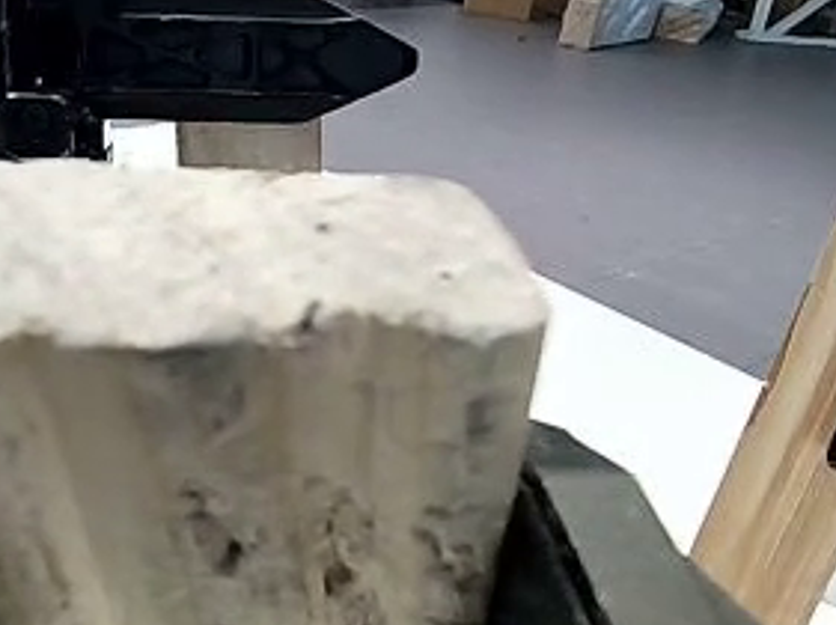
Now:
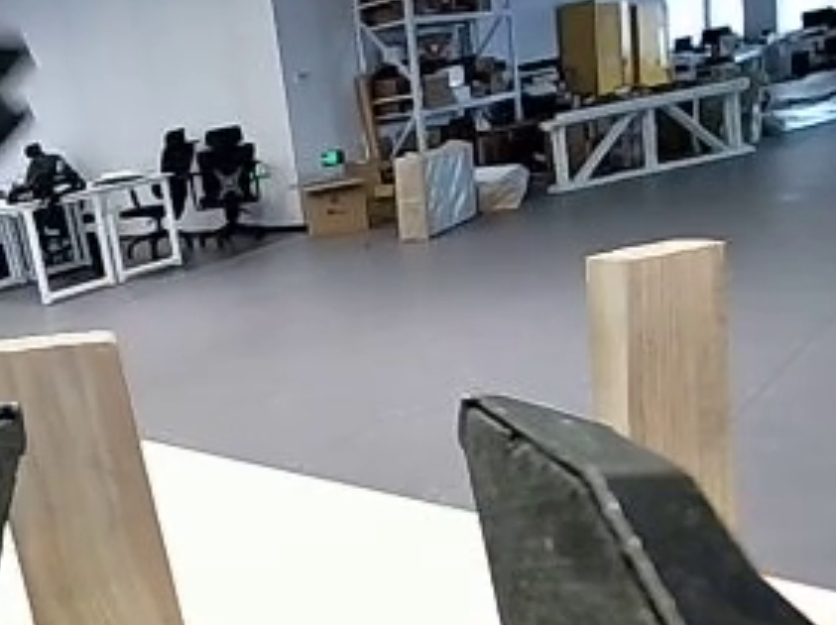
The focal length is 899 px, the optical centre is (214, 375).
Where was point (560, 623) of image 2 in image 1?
on the gripper
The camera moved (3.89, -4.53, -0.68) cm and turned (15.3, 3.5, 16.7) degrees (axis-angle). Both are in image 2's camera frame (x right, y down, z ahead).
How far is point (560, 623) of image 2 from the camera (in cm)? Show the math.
In image 1: it moves with the camera, so can't triangulate
Depth ≈ 7.5 cm
